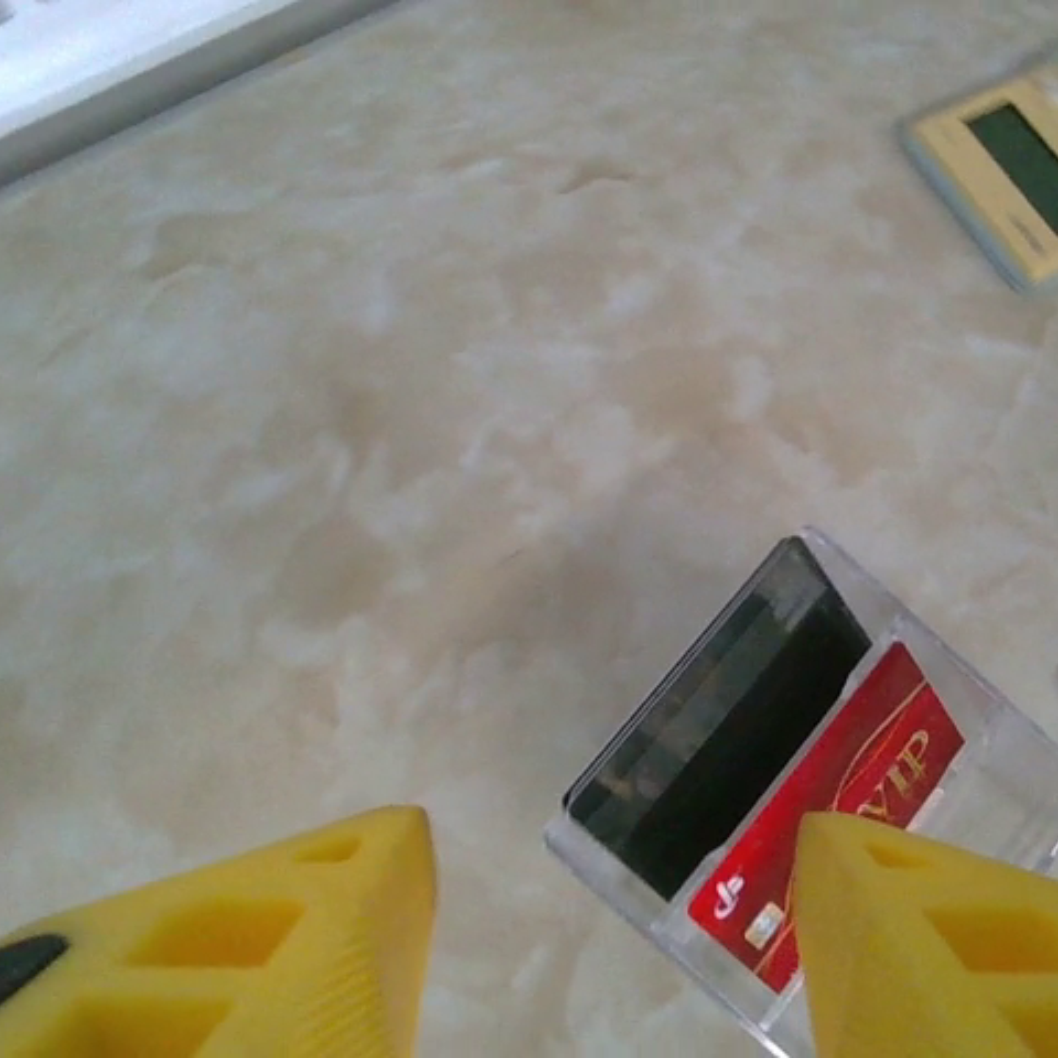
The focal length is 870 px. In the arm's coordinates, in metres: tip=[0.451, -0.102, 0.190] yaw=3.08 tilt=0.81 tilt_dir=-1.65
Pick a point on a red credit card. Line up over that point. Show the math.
Red credit card: pixel (873, 765)
Where the gripper would land: (603, 857)
Gap right in the picture: about 0.070 m
Gap up in the picture: about 0.022 m
Picture right, in the arm's axes = (cos(yaw), sin(yaw)) = (cos(3.08), sin(3.08)) = (-0.998, 0.062)
Picture up, in the arm's axes = (-sin(yaw), cos(yaw)) = (-0.062, -0.998)
Move = gap right * picture right + gap up * picture up = 0.070 * (-0.998, 0.062) + 0.022 * (-0.062, -0.998) = (-0.071, -0.018) m
Target = tip + move = (0.451, -0.102) + (-0.071, -0.018) = (0.380, -0.120) m
Distance to move = sqrt((-0.071)^2 + (-0.018)^2) = 0.073 m
Already lined up (within 0.02 m)? 0.073 >= 0.02, so no
